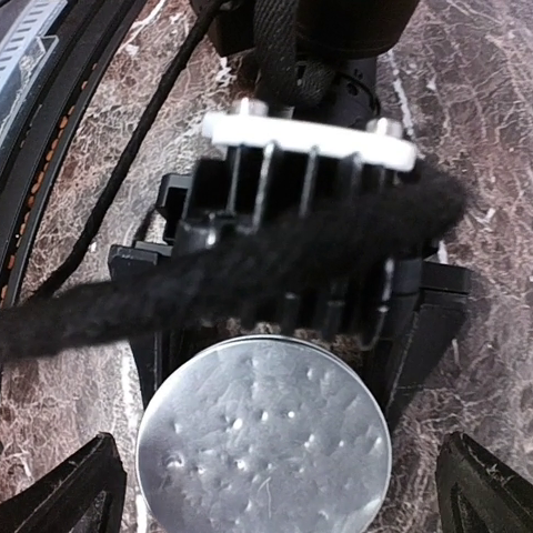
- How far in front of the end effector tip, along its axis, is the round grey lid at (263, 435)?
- 13 mm.
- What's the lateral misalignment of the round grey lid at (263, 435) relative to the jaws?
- 5 mm left.
